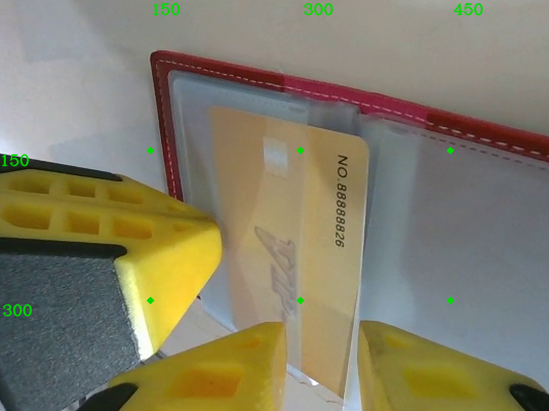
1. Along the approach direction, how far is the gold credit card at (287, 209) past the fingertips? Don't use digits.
twenty-nine millimetres
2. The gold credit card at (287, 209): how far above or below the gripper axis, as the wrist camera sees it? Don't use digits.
up by nineteen millimetres
